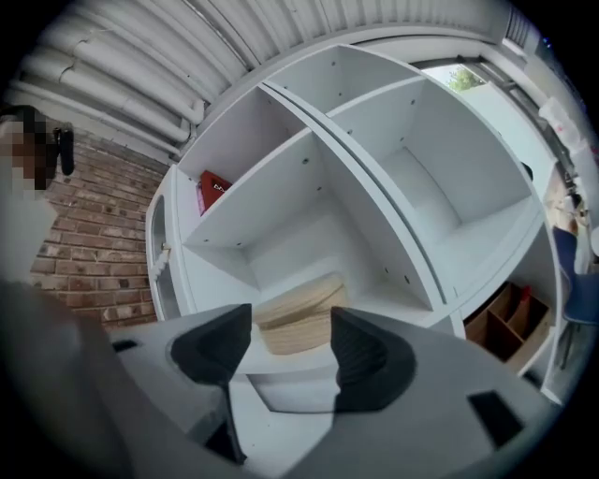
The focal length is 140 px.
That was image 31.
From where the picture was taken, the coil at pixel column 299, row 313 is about 21.4 centimeters away.
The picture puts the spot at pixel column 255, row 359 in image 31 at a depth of 23.2 centimeters.
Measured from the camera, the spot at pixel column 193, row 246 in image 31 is 33.3 centimeters away.
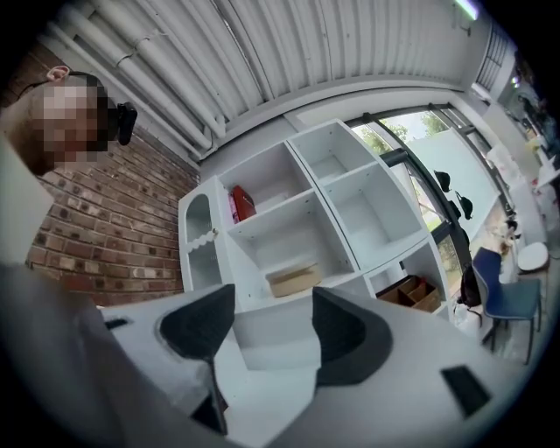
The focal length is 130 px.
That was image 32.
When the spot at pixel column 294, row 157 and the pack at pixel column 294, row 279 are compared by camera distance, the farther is the spot at pixel column 294, row 157.
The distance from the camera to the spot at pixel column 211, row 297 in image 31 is 30.6 centimeters.
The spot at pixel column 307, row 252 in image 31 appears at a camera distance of 43.4 centimeters.
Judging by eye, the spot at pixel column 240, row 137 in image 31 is 41.6 centimeters from the camera.
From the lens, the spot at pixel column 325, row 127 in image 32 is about 55.2 centimeters away.
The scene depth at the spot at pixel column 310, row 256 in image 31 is 43.0 centimeters.
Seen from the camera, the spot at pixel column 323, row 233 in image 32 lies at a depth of 65.3 centimeters.
